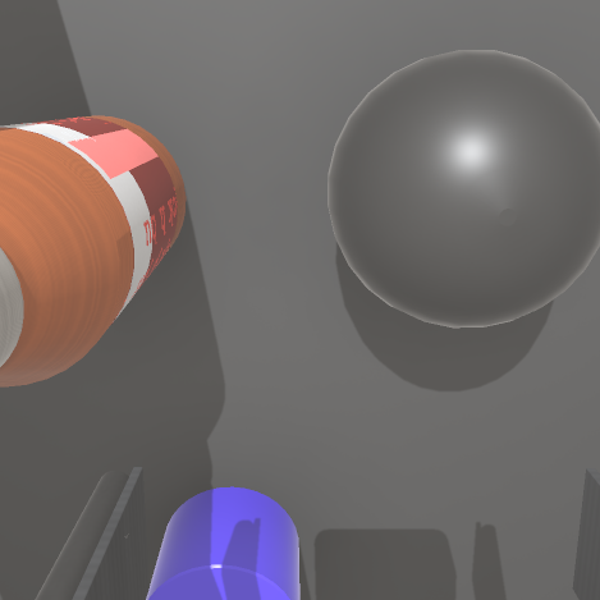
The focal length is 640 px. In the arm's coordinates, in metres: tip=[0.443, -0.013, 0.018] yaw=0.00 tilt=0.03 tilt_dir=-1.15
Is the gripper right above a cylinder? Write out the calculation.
Cylinder: at (228, 550)
Going straight down, the gripper lands at: (326, 308)
Offset right in the image ≈ -0.030 m
Offset up in the image ≈ -0.063 m
Image right, in the arm's axes = (cos(yaw), sin(yaw)) = (cos(0.00), sin(0.00)) = (1.000, 0.000)
Image up, in the arm's axes = (-sin(yaw), cos(yaw)) = (0.000, 1.000)
Move = offset right × image right + offset up × image up = -0.030 × (1.000, 0.000) + (-0.063) × (0.000, 1.000) = (-0.030, -0.063) m
New position = tip + move = (0.443, -0.013) + (-0.030, -0.063) = (0.413, -0.076) m
Length of the move = √((-0.030)² + (-0.063)²) = 0.070 m
Lined up (within 0.02 m)? 0.070 ≥ 0.02, so no
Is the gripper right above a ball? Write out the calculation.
Ball: at (470, 188)
Going straight down, the gripper lands at: (326, 308)
Offset right in the image ≈ 0.023 m
Offset up in the image ≈ 0.047 m
Image right, in the arm's axes = (cos(yaw), sin(yaw)) = (cos(0.00), sin(0.00)) = (1.000, 0.000)
Image up, in the arm's axes = (-sin(yaw), cos(yaw)) = (0.000, 1.000)
Move = offset right × image right + offset up × image up = 0.023 × (1.000, 0.000) + 0.047 × (0.000, 1.000) = (0.023, 0.047) m
New position = tip + move = (0.443, -0.013) + (0.023, 0.047) = (0.466, 0.034) m
Length of the move = √(0.023² + 0.047²) = 0.052 m
Lined up (within 0.02 m)? 0.052 ≥ 0.02, so no
